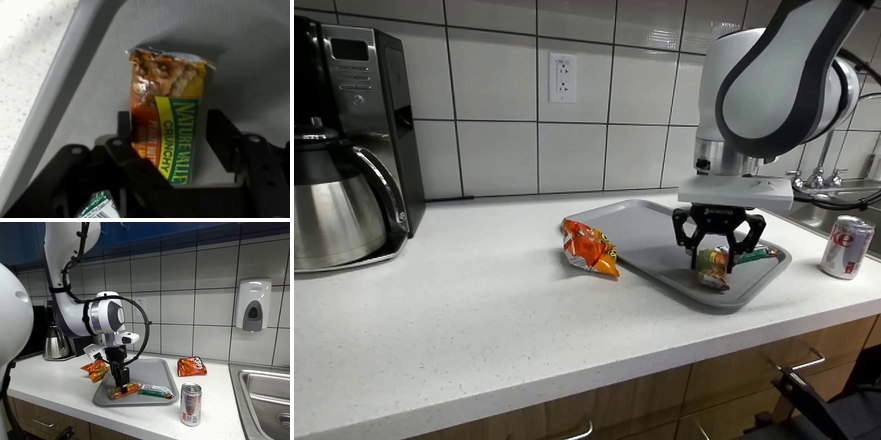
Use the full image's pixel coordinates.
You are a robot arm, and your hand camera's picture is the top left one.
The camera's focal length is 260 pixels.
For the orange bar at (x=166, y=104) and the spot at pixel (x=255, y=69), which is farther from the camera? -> The more distant is the spot at pixel (x=255, y=69).
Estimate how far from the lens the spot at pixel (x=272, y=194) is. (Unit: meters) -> Maybe 0.08 meters.
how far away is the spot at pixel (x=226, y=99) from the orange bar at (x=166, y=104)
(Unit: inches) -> About 2 inches, straight-line.
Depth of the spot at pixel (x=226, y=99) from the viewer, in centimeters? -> Roughly 18 centimeters from the viewpoint.
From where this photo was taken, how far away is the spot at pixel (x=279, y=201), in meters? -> Somewhere near 0.08 meters.
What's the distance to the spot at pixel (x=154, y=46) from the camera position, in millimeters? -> About 166 millimeters from the camera.
